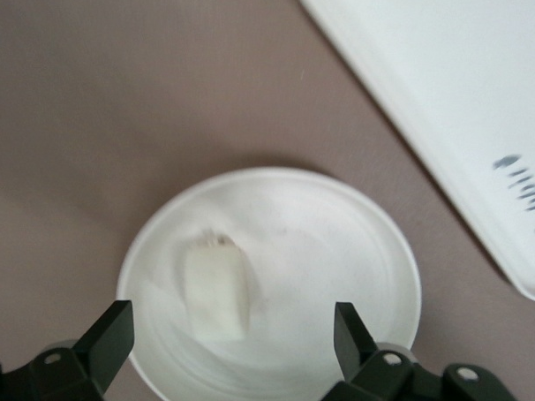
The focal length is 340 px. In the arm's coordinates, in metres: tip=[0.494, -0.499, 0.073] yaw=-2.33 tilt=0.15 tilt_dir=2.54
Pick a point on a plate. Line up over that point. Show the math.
Plate: at (320, 245)
Where the gripper would land: (237, 268)
Gap right in the image ≈ 0.057 m
Gap up in the image ≈ 0.007 m
Image right, in the arm's axes = (cos(yaw), sin(yaw)) = (cos(-2.33), sin(-2.33)) = (-0.688, -0.725)
Image up, in the arm's axes = (-sin(yaw), cos(yaw)) = (0.725, -0.688)
Move = gap right · image right + gap up · image up = 0.057 · (-0.688, -0.725) + 0.007 · (0.725, -0.688) = (-0.034, -0.046) m
New position = tip + move = (0.494, -0.499) + (-0.034, -0.046) = (0.460, -0.545) m
Length of the move = √((-0.034)² + (-0.046)²) = 0.057 m
Lined up before moving (within 0.02 m)? 0.057 ≥ 0.02, so no
